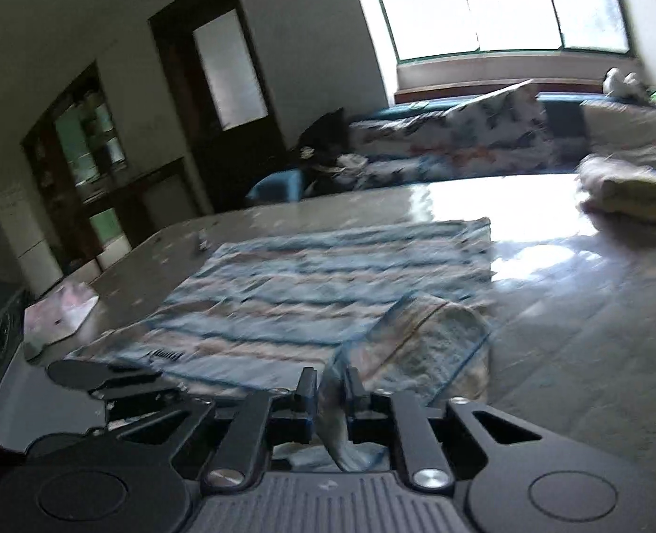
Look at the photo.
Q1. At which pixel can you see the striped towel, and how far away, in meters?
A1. 328,289, 0.37 meters

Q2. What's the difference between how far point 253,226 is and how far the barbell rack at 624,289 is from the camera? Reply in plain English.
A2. I'd need a view that shows the barbell rack, and this one doesn't.

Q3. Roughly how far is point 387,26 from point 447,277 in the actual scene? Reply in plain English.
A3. It's about 2.90 meters.

